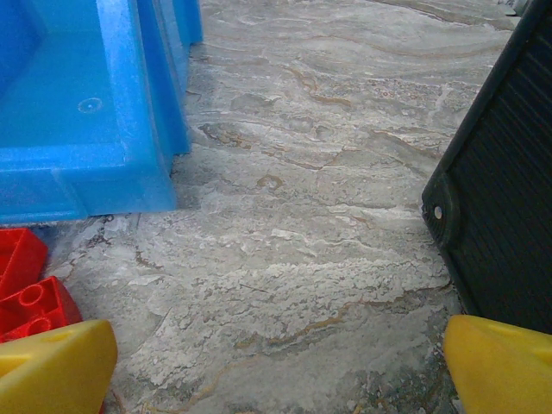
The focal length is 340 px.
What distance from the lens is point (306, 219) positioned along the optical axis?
0.185 meters

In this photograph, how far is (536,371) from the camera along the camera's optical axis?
2.47 inches

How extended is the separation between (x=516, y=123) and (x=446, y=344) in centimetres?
7.2

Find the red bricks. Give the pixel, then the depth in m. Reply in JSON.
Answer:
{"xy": [25, 298], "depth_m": 0.136}

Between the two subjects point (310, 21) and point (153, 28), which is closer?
point (153, 28)

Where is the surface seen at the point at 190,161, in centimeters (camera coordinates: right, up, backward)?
(-5.4, 2.9, -21.0)

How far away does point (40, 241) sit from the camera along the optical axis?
0.533 ft

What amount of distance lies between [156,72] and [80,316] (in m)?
0.116

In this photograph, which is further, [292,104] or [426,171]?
[292,104]

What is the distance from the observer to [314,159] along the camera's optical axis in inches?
8.36

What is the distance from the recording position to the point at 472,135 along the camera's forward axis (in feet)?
0.418

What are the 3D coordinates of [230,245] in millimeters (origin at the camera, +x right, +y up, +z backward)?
(-24, -20, -175)

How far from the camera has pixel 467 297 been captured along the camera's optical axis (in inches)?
5.57

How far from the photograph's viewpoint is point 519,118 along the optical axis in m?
0.105

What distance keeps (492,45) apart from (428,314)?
0.276 meters

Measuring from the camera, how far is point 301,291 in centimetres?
16.0

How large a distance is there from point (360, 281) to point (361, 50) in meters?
0.220
